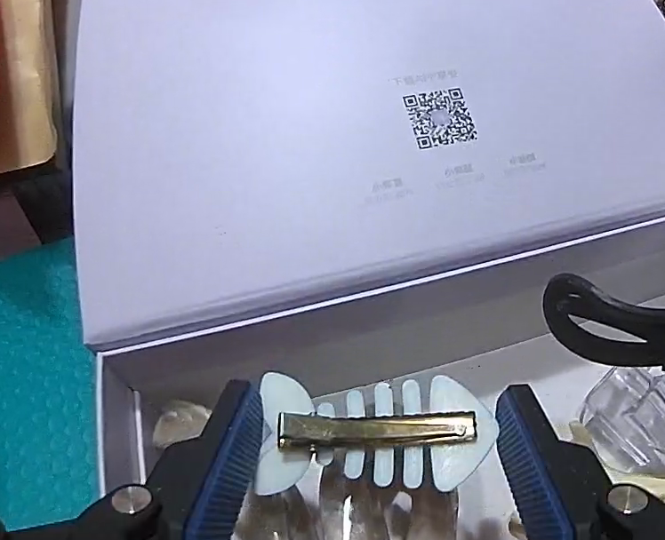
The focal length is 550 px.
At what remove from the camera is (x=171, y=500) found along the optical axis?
8.1 cm

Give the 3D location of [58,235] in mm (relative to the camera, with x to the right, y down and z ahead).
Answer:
(-122, -14, 221)

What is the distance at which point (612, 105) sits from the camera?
0.16 meters

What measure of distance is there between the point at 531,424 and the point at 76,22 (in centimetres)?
22.2

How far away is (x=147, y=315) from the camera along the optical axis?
5.45 inches

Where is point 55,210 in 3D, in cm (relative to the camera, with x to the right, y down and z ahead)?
(-12.0, -2.5, 21.3)

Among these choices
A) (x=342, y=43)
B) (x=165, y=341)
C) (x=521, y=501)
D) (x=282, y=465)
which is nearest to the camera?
(x=521, y=501)

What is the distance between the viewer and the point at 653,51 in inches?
6.54

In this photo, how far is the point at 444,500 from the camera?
126mm

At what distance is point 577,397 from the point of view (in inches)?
6.84

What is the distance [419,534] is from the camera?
0.12 m

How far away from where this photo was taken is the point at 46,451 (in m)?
0.17

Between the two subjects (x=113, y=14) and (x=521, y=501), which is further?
(x=113, y=14)

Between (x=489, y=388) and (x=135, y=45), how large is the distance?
6.61 inches

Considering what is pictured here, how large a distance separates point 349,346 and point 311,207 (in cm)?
4.4

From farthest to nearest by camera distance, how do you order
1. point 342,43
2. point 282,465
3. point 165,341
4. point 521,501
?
point 342,43, point 165,341, point 282,465, point 521,501

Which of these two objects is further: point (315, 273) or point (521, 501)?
point (315, 273)

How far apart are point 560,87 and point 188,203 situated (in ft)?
0.40

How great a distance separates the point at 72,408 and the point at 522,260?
16.5cm

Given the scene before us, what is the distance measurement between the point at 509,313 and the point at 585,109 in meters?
0.07

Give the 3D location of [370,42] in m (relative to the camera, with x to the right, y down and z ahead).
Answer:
(0.011, -0.072, 0.163)

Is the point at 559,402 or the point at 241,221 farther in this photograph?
the point at 559,402

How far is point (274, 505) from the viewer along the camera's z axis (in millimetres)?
126
